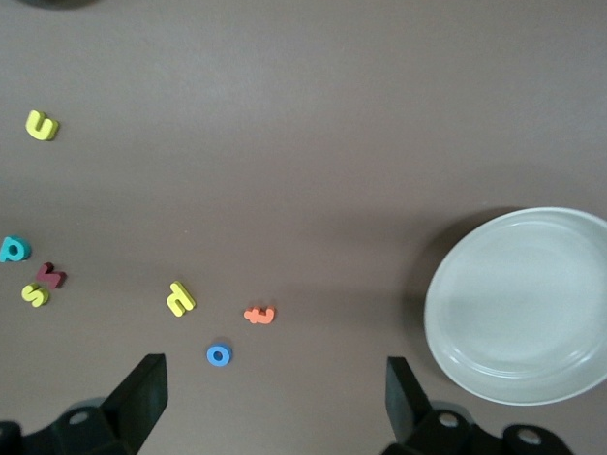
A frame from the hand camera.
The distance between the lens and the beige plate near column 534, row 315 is 0.36 metres.
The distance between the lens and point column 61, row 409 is 0.45 metres.
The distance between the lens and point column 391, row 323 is 0.38 metres.
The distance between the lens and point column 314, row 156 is 0.35 metres.
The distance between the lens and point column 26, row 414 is 0.45 metres.
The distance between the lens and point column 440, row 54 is 0.32 metres.
